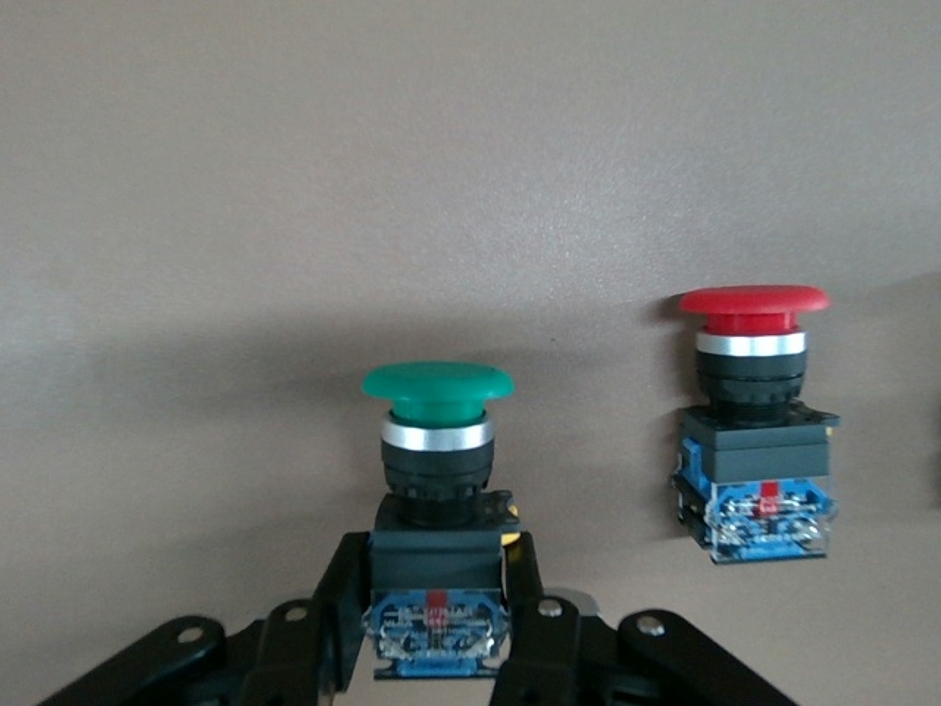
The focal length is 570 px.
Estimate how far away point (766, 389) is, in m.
0.158
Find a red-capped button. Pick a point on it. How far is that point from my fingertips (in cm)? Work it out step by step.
Where the fingertips would meet: pixel (436, 562), depth ≈ 16.4 cm
Red-capped button: pixel (756, 309), depth ≈ 15.4 cm
Forward = object depth - fingertip depth = 15.4 - 16.4 = -1.0 cm
Right of the fingertips ≈ 8.8 cm
Down from the fingertips ≈ -7.2 cm
Total distance = √(forward² + right² + down²) = √((-1.0)² + 8.8² + (-7.2)²) = 11.4 cm
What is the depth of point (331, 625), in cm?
12.2
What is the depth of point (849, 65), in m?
0.176
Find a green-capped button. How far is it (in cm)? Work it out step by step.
Location: (433, 393)
Edges: (369, 394), (507, 394)
Apparent span = 507 - 369 = 138 px
True span ≈ 3.4 cm
Distance = focal length × true span / apparent span = 570 × 3.4 / 138 = 14.0 cm
